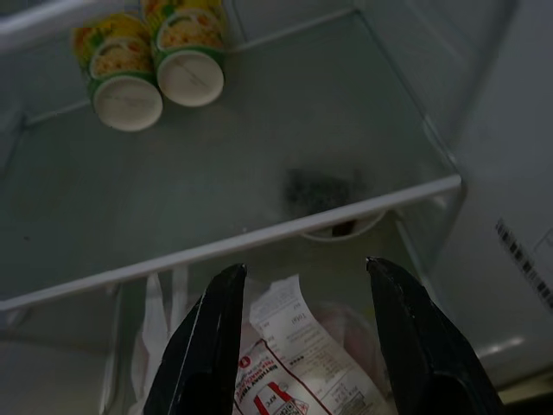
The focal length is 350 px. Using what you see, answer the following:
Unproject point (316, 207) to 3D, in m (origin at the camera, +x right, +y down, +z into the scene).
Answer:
(0.032, 0.003, 0.279)

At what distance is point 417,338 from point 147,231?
275mm

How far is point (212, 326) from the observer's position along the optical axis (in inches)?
3.09

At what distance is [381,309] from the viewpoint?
9.8 cm

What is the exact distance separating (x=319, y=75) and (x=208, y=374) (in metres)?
0.329

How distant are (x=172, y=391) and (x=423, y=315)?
55mm

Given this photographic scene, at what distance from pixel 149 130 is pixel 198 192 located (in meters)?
0.109

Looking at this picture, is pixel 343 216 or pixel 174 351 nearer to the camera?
pixel 174 351

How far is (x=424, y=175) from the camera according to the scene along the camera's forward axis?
0.268 meters

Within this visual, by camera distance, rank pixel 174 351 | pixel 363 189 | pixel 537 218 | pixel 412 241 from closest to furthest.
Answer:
pixel 174 351 → pixel 537 218 → pixel 363 189 → pixel 412 241

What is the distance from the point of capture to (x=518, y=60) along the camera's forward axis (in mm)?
174

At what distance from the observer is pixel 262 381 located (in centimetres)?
28.6

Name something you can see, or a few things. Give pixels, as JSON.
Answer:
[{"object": "glass shelf", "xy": [258, 173]}]

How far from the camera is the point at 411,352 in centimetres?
7.6

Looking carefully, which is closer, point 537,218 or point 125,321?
point 537,218

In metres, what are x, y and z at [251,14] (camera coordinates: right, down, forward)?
(-0.028, -0.203, 0.375)

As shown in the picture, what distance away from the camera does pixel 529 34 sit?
0.533 ft

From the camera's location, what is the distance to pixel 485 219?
0.249 metres
